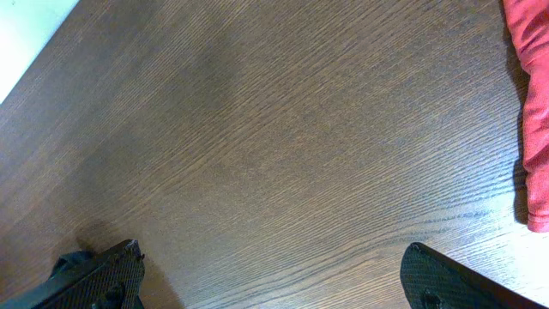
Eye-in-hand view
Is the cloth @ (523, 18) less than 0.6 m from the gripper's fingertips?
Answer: Yep.
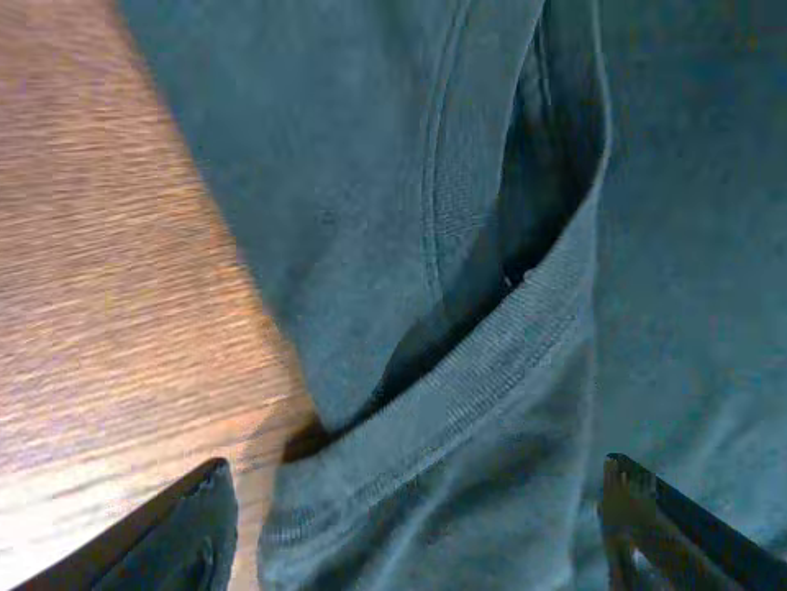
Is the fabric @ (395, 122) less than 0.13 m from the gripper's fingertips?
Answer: Yep.
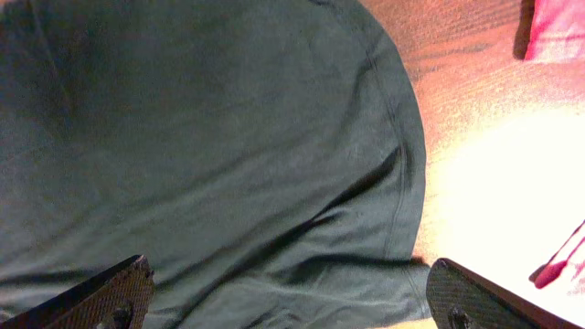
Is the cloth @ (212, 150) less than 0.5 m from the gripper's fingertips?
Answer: Yep.
